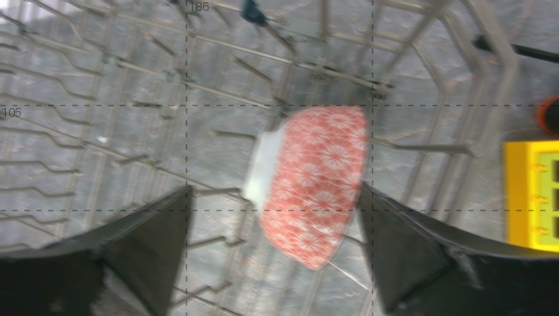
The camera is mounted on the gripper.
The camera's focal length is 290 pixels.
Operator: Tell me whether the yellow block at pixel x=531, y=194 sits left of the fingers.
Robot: no
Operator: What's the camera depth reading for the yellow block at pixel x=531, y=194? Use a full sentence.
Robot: Looking through the camera, the yellow block at pixel x=531, y=194 is about 22.2 centimetres away.
